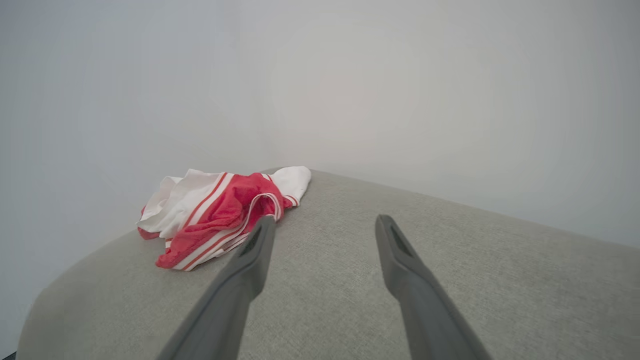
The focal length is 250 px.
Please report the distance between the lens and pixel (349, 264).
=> 26.0 centimetres.
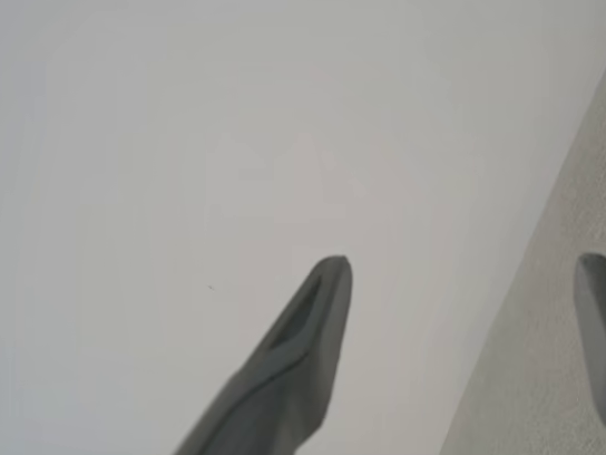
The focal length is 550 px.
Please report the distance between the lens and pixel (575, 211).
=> 36.3 centimetres.
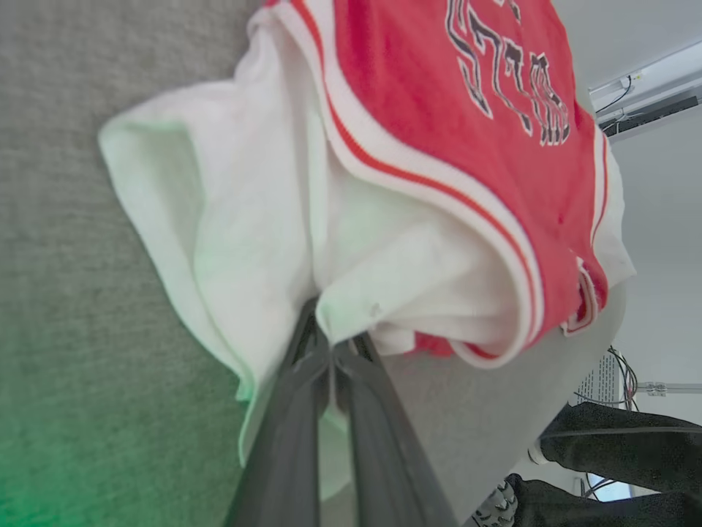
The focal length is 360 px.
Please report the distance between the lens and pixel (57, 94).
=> 6.1 centimetres.
